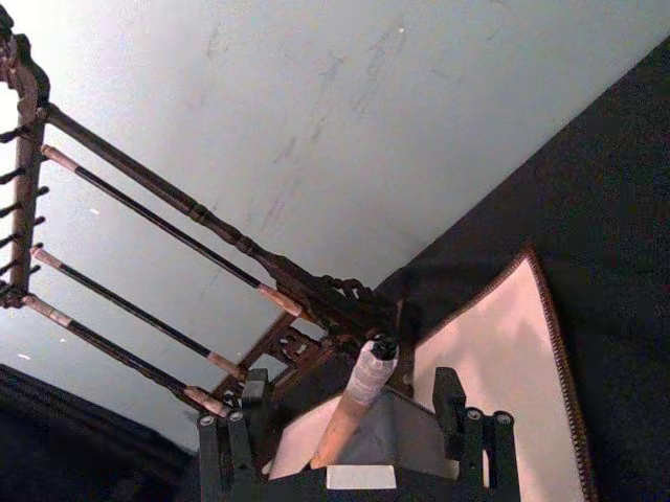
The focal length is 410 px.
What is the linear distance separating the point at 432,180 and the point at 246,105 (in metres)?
0.197

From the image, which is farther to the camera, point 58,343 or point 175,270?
point 58,343

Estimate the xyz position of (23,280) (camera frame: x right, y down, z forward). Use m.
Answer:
(-0.315, 0.030, 0.416)

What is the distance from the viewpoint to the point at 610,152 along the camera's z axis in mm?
261

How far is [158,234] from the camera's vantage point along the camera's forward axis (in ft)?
1.825

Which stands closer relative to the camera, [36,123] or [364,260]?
[36,123]

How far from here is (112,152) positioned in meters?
0.287

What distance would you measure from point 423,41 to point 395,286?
0.241 metres

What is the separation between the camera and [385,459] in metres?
0.208

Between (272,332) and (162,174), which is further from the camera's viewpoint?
(162,174)

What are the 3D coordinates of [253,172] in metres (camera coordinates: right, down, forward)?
(-0.086, -0.087, 0.451)

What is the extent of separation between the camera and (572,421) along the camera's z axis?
174mm

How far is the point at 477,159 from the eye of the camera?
1.244 ft

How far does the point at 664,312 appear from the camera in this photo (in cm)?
17.1

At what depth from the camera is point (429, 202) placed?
0.421 m

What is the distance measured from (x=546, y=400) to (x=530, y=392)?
1.2cm

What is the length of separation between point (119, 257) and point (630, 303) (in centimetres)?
61.9

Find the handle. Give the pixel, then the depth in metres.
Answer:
[352,414], 0.187 metres
